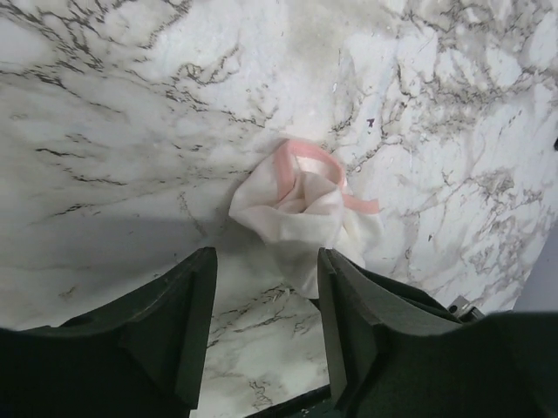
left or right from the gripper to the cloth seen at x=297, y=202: Right.
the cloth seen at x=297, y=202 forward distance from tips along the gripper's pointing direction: 0.028 m.
